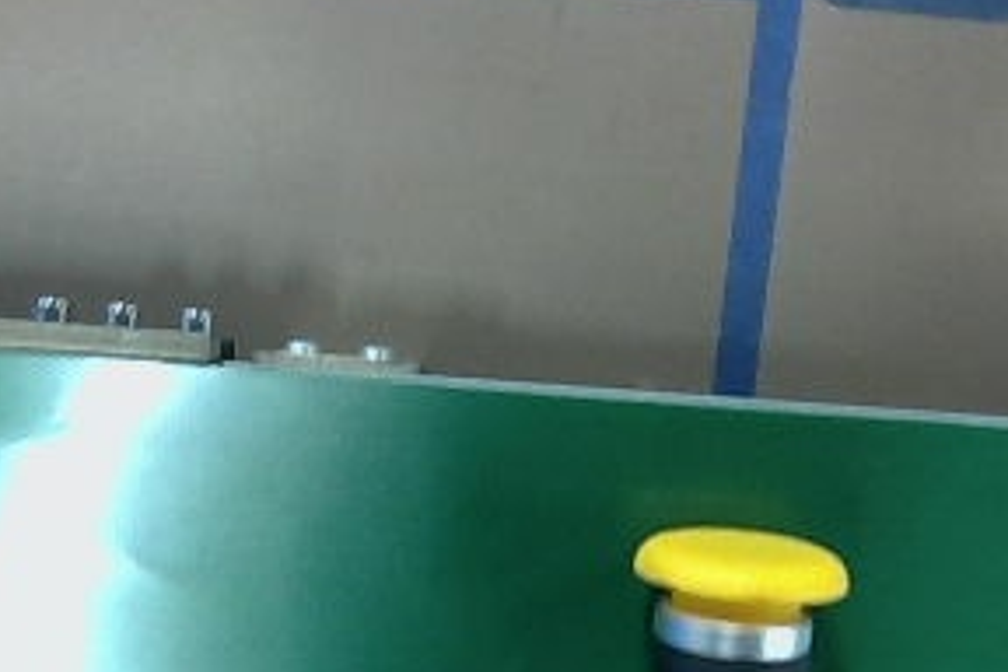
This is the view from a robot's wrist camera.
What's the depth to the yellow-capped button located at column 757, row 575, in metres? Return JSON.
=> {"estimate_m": 0.308}
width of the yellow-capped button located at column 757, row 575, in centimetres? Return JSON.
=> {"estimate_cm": 1.9}
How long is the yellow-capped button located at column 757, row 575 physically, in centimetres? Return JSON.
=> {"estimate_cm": 4.2}
